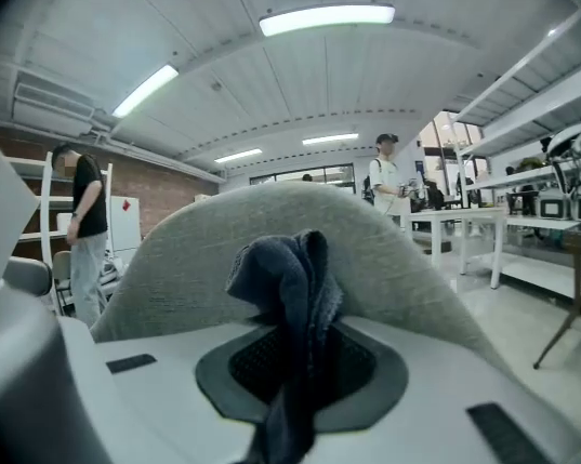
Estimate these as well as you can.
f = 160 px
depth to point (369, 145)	4.12 m
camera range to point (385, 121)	2.71 m
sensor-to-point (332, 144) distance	4.11 m
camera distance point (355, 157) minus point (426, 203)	3.21 m
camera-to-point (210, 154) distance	3.92 m
